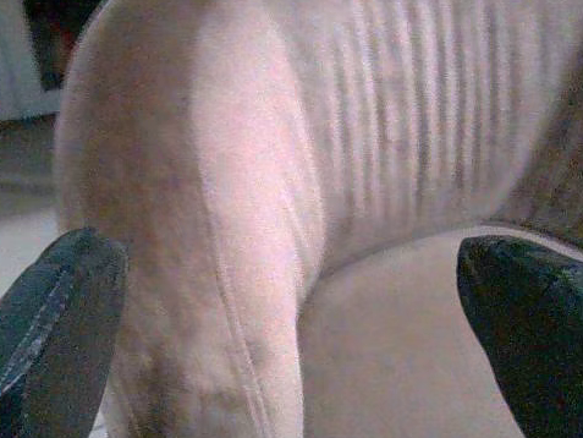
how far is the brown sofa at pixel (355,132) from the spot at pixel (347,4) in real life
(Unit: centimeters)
approx. 12.8 centimeters
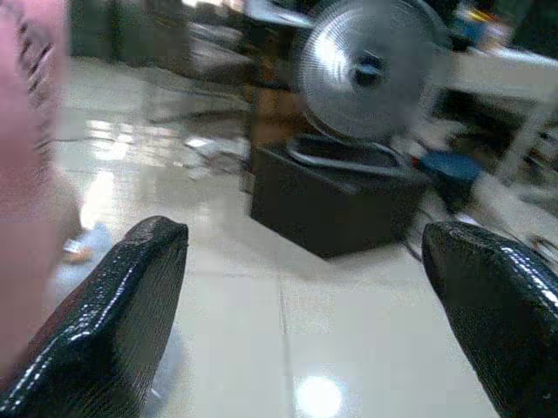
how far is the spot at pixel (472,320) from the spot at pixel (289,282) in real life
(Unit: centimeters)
approx. 102.4 centimeters
